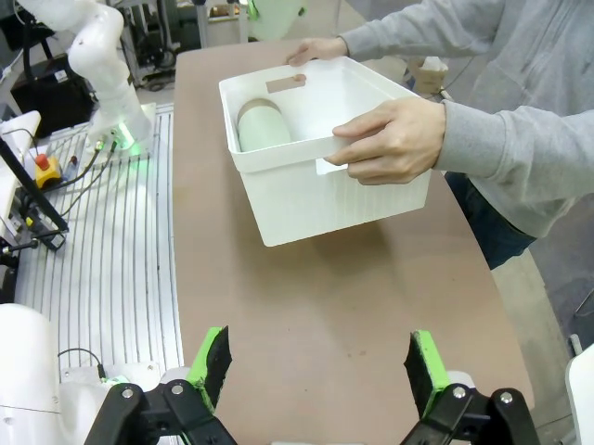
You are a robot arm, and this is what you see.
In the depth comparison of the point at (278, 75) and the point at (86, 120), the closer one is the point at (278, 75).
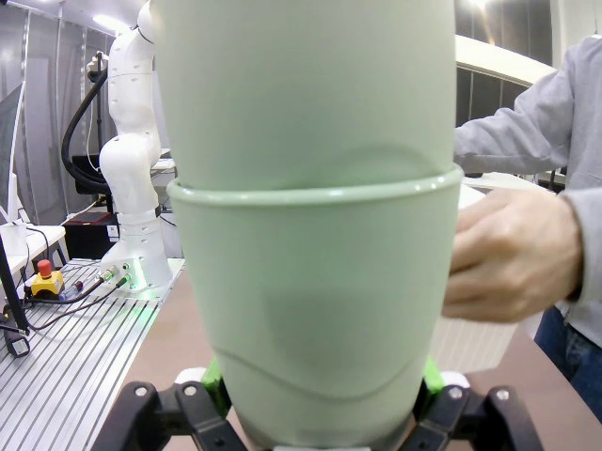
In the depth comparison of the point at (16, 286) and the point at (454, 191), the closer one is the point at (454, 191).
